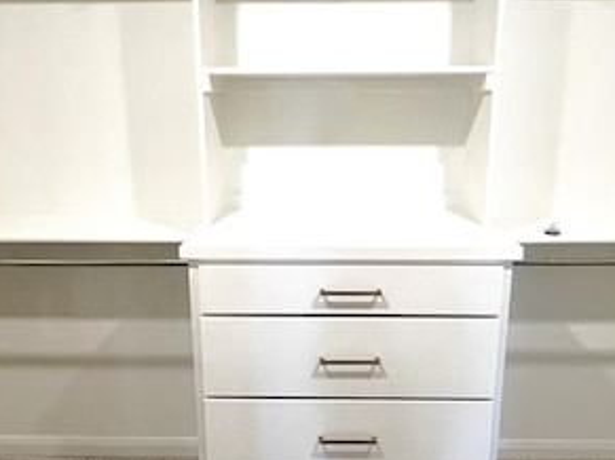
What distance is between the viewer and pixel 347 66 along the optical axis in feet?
5.97

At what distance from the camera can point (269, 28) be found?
1.83 metres

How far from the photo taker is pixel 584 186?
6.36ft

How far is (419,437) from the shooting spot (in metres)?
1.60

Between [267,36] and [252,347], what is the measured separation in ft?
3.15

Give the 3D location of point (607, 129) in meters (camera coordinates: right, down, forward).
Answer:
(0.98, -0.33, 1.89)

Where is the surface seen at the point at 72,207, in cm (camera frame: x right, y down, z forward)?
(-80, -8, 201)

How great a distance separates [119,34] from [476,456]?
166 cm

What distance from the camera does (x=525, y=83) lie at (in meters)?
1.87

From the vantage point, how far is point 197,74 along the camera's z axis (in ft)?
5.10

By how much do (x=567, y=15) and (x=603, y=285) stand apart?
0.91 meters

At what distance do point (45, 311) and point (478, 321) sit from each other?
150cm

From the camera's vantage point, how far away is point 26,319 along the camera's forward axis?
211cm

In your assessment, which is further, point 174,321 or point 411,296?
point 174,321

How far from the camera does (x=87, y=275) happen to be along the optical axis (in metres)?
2.07

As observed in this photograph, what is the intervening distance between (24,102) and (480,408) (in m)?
1.70

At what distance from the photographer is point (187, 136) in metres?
1.94

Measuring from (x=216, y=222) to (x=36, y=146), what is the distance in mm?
739

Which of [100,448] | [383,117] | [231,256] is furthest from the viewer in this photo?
[100,448]

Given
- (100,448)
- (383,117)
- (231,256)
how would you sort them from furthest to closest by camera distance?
(100,448), (383,117), (231,256)

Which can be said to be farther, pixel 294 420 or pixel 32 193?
pixel 32 193

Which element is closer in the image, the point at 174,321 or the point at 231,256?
the point at 231,256

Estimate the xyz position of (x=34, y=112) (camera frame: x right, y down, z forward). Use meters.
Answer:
(-0.90, -0.39, 1.94)
